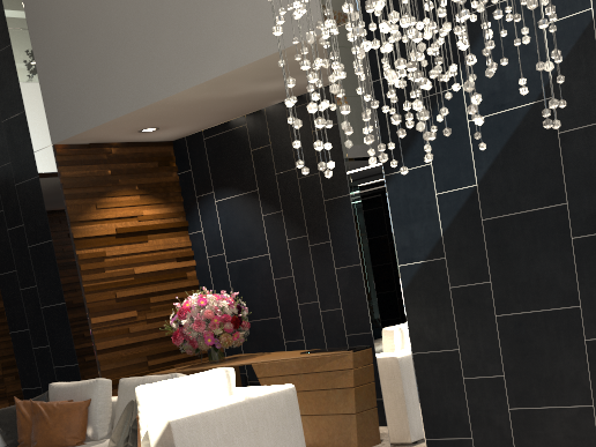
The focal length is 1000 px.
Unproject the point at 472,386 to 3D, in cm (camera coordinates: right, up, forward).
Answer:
(106, -98, 598)

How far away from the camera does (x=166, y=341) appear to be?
9.29 m

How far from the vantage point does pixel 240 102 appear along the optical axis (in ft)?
27.6

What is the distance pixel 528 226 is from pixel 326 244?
3.02m

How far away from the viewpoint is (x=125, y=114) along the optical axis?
8101mm

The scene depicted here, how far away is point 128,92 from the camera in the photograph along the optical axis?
803cm

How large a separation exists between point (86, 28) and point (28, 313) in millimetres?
2712

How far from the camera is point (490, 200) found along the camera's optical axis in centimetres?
583

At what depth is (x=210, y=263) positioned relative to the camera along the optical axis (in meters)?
9.53

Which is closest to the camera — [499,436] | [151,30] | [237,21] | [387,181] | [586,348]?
[586,348]

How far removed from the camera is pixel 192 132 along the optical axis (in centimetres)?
946

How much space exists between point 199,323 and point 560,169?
3850 millimetres

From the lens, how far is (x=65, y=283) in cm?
893

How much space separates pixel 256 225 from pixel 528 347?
3815 mm

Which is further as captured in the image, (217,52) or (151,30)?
(151,30)

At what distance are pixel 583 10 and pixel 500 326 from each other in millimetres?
1724

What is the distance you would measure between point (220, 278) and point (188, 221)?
65cm

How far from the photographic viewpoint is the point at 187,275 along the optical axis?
9.61m

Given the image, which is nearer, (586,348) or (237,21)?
(586,348)

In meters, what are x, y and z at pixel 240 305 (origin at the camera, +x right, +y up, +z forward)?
(-0.50, -0.71, 8.67)

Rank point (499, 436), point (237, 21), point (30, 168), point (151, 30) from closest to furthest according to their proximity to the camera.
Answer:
point (499, 436) → point (237, 21) → point (151, 30) → point (30, 168)

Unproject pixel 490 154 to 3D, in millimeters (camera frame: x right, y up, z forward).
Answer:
(1086, 374, 5810)

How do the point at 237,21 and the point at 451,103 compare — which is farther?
the point at 237,21
